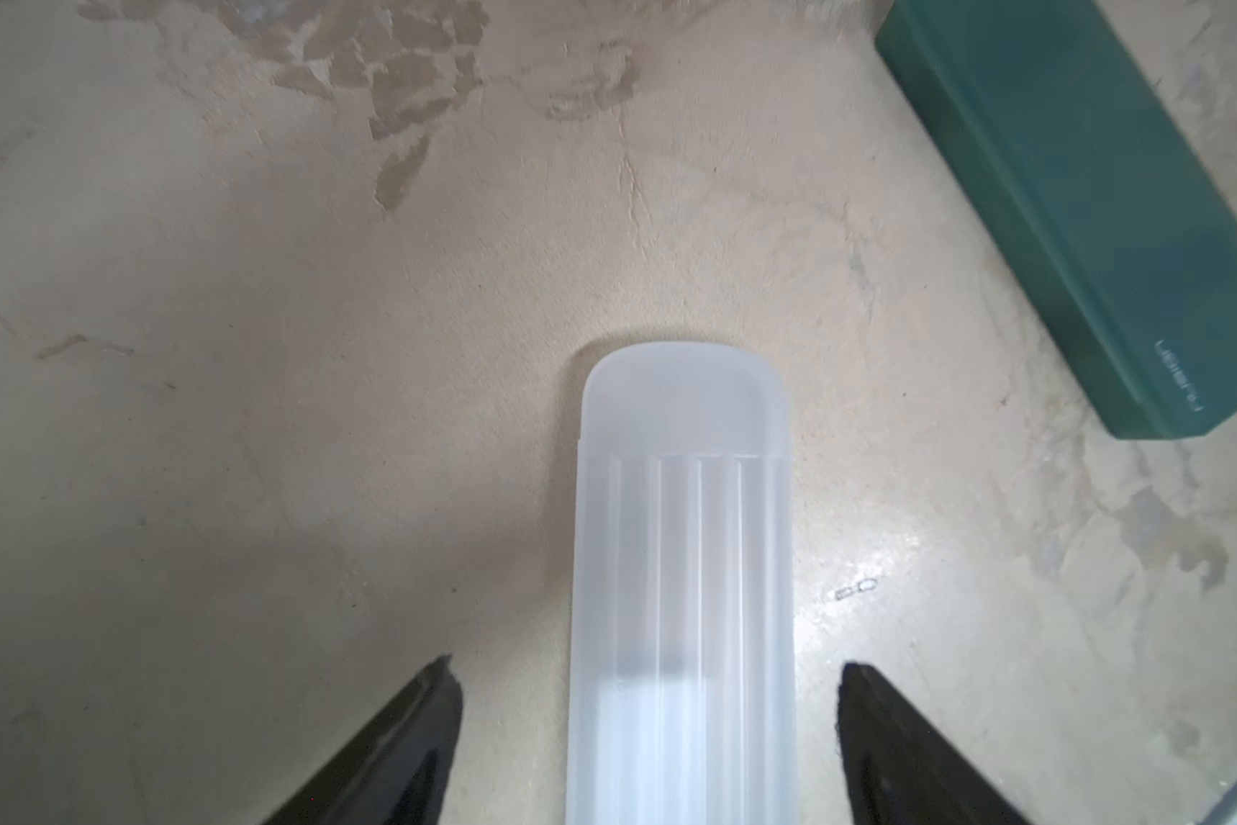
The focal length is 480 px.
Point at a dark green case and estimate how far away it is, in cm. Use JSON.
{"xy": [1168, 316], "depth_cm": 18.3}
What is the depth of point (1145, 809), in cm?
17.8
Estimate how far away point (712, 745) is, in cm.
17.0
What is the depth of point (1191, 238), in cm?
18.8
